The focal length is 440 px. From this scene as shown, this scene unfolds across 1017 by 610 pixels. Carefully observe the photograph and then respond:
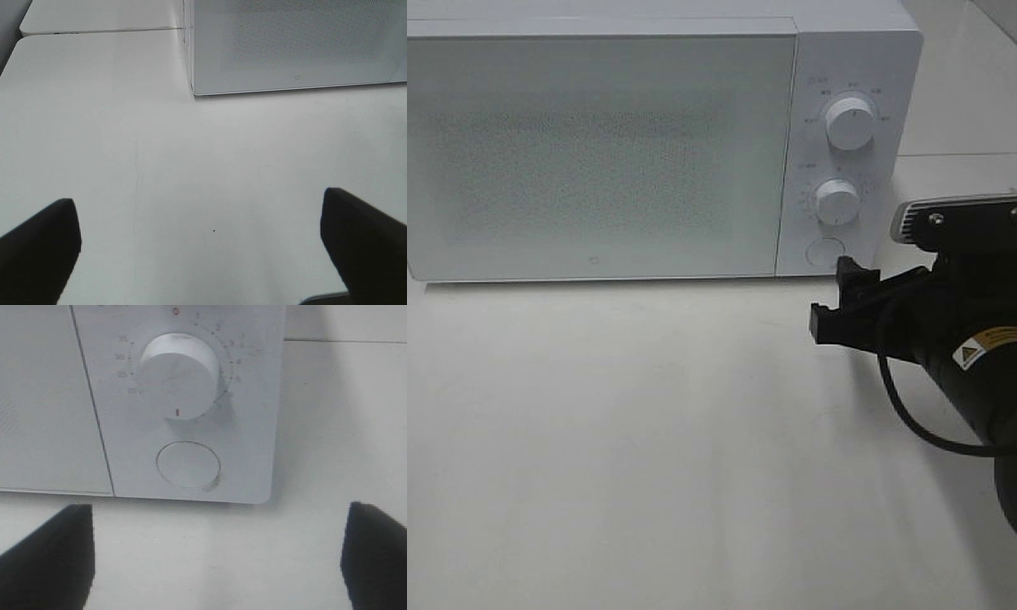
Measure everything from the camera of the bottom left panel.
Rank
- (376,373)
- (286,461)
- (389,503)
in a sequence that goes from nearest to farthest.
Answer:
(389,503) < (286,461) < (376,373)

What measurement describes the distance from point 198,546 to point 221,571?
0.070 feet

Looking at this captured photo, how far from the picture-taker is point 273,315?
0.185 meters

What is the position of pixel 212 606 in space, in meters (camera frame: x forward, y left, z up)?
(0.235, -0.005, -0.076)

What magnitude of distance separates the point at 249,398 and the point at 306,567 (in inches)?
4.09

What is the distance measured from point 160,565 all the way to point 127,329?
132 millimetres

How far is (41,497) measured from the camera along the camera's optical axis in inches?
11.59

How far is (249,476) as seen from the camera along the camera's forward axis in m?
0.250

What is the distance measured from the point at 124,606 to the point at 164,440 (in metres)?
0.087

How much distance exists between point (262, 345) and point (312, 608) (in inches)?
5.37

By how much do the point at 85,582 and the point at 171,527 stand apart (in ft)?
0.521

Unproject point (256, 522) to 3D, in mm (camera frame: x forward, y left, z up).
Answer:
(275, -33, -40)

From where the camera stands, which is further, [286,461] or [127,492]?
[286,461]

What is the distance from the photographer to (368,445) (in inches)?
13.01

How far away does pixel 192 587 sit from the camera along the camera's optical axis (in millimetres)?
243

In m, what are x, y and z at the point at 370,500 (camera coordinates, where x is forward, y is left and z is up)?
(0.288, -0.109, -0.028)

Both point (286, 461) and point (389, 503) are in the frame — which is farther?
point (286, 461)

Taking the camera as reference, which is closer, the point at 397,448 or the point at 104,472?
the point at 104,472

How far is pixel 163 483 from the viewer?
25.9 centimetres

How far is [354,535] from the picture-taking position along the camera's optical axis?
0.113 meters

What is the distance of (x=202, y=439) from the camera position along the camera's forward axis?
0.767 feet

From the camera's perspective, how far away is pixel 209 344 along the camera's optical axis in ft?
0.645

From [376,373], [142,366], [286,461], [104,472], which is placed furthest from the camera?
[376,373]
